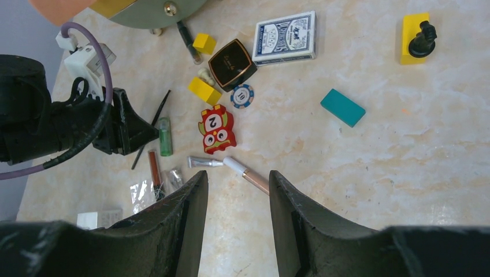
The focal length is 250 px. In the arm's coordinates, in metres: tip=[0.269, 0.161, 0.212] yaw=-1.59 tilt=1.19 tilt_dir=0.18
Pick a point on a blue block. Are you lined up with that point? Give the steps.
Blue block: at (339, 105)
Going straight down, the gripper lands at: (310, 194)
Gap right in the image: about 0.048 m
Gap up in the image: about 0.107 m
Image right, in the arm's axes = (cos(yaw), sin(yaw)) = (cos(-1.59), sin(-1.59)) = (-0.019, -1.000)
Image up, in the arm's axes = (-sin(yaw), cos(yaw)) = (1.000, -0.019)
Move = gap right * image right + gap up * image up = 0.048 * (-0.019, -1.000) + 0.107 * (1.000, -0.019) = (0.106, -0.050) m
Target = tip + move = (0.269, 0.161) + (0.106, -0.050) = (0.375, 0.111) m
Distance to move = sqrt(0.106^2 + (-0.050)^2) = 0.117 m
Lined up (within 0.02 m)? 0.117 >= 0.02, so no
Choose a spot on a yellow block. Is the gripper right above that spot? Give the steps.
Yellow block: at (199, 88)
Going straight down, the gripper lands at: (310, 194)
Gap right in the image: about -0.157 m
Gap up in the image: about 0.170 m
Image right, in the arm's axes = (cos(yaw), sin(yaw)) = (cos(-1.59), sin(-1.59)) = (-0.019, -1.000)
Image up, in the arm's axes = (-sin(yaw), cos(yaw)) = (1.000, -0.019)
Move = gap right * image right + gap up * image up = -0.157 * (-0.019, -1.000) + 0.170 * (1.000, -0.019) = (0.173, 0.154) m
Target = tip + move = (0.269, 0.161) + (0.173, 0.154) = (0.442, 0.315) m
Distance to move = sqrt(0.173^2 + 0.154^2) = 0.232 m
Lined up (within 0.02 m)? 0.232 >= 0.02, so no
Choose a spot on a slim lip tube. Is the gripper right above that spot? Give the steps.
Slim lip tube: at (251, 176)
Going straight down, the gripper lands at: (310, 194)
Gap right in the image: about -0.078 m
Gap up in the image: about 0.027 m
Image right, in the arm's axes = (cos(yaw), sin(yaw)) = (cos(-1.59), sin(-1.59)) = (-0.019, -1.000)
Image up, in the arm's axes = (-sin(yaw), cos(yaw)) = (1.000, -0.019)
Move = gap right * image right + gap up * image up = -0.078 * (-0.019, -1.000) + 0.027 * (1.000, -0.019) = (0.028, 0.077) m
Target = tip + move = (0.269, 0.161) + (0.028, 0.077) = (0.297, 0.238) m
Distance to move = sqrt(0.028^2 + 0.077^2) = 0.082 m
Lined up (within 0.02 m)? 0.082 >= 0.02, so no
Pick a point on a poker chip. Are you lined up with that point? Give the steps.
Poker chip: at (242, 95)
Going straight down, the gripper lands at: (310, 194)
Gap right in the image: about -0.091 m
Gap up in the image: about 0.152 m
Image right, in the arm's axes = (cos(yaw), sin(yaw)) = (cos(-1.59), sin(-1.59)) = (-0.019, -1.000)
Image up, in the arm's axes = (-sin(yaw), cos(yaw)) = (1.000, -0.019)
Move = gap right * image right + gap up * image up = -0.091 * (-0.019, -1.000) + 0.152 * (1.000, -0.019) = (0.154, 0.088) m
Target = tip + move = (0.269, 0.161) + (0.154, 0.088) = (0.423, 0.249) m
Distance to move = sqrt(0.154^2 + 0.088^2) = 0.177 m
Lined up (within 0.02 m)? 0.177 >= 0.02, so no
